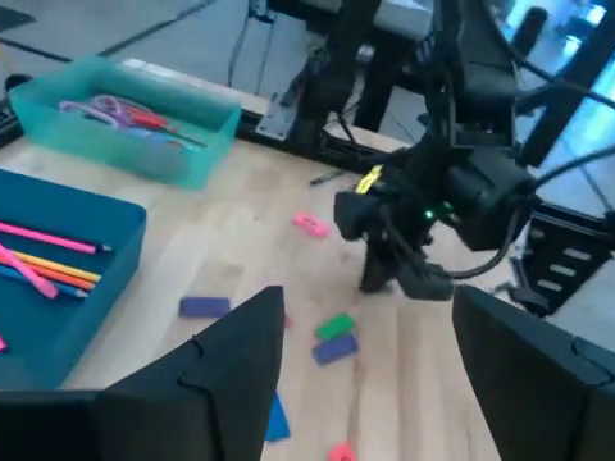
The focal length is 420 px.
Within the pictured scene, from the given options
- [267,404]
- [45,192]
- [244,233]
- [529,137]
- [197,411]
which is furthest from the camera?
[529,137]

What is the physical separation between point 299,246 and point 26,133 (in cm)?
38.6

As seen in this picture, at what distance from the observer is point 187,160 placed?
0.55 metres

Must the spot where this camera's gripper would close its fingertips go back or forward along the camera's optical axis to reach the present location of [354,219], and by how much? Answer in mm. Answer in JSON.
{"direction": "forward", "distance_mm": 294}

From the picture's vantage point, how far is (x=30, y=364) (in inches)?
11.79

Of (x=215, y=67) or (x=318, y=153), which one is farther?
(x=215, y=67)

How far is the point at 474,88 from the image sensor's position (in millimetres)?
337

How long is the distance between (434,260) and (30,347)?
0.47 m

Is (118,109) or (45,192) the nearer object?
(45,192)

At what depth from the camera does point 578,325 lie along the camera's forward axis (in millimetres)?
1822

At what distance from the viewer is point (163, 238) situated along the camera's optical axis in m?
0.50

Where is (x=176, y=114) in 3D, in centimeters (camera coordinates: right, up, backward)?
(-21.6, 19.1, -69.9)

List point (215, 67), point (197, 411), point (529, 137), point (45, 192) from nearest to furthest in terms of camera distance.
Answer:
point (197, 411) → point (45, 192) → point (529, 137) → point (215, 67)

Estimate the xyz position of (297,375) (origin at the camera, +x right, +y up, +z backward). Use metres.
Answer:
(-0.009, -0.140, -0.398)

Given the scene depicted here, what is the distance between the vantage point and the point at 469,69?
1.112 feet

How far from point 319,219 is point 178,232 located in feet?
0.63

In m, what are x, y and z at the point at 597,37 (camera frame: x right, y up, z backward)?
(0.382, 0.254, -0.519)

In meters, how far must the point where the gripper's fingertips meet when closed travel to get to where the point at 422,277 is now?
0.30

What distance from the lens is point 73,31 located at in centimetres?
301.7

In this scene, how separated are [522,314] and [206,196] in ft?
1.73

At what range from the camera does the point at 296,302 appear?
46.8cm

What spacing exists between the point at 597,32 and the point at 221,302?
0.58 m

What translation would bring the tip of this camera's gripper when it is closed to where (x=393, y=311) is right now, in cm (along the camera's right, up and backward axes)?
(8.6, -7.7, -37.9)

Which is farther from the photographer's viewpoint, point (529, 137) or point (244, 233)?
point (529, 137)

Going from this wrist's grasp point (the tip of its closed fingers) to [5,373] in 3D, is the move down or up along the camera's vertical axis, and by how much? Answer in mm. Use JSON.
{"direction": "down", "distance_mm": 84}

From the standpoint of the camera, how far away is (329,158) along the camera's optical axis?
706mm

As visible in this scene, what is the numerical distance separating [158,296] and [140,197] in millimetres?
164
